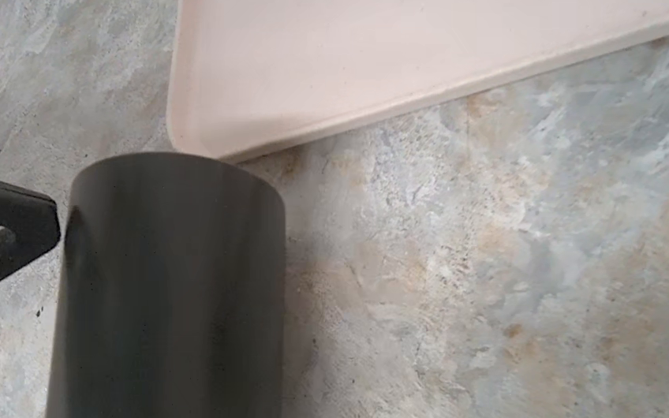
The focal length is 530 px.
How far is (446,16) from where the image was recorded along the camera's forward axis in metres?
0.230

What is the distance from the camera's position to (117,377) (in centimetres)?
15.0

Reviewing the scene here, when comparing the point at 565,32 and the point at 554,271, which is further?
the point at 565,32

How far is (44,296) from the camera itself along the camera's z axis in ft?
1.037

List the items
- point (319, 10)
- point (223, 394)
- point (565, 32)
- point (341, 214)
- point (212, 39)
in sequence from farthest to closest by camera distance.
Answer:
1. point (212, 39)
2. point (319, 10)
3. point (341, 214)
4. point (565, 32)
5. point (223, 394)

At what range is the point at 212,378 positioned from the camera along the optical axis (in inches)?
6.10

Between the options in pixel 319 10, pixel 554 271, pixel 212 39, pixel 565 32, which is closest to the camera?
pixel 554 271

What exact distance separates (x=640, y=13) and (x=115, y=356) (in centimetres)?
19.7

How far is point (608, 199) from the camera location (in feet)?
0.578

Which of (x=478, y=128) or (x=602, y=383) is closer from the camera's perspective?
(x=602, y=383)

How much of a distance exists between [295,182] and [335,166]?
2.1cm

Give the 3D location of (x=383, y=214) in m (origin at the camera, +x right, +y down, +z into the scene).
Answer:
(0.018, 0.004, 0.215)

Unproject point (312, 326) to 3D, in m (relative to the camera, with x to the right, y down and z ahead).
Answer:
(-0.010, 0.046, 0.213)

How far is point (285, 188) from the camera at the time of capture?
0.802 feet

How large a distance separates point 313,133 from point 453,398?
122 millimetres

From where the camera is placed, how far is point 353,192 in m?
0.225

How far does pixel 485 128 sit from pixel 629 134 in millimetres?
46

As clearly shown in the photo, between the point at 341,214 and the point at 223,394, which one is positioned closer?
the point at 223,394

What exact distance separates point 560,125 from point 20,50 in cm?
41.9

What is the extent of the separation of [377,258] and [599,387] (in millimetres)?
87

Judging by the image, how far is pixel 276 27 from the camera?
0.279m

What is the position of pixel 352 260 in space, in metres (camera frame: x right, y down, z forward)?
(0.006, 0.021, 0.214)

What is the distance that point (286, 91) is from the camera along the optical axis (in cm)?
26.1
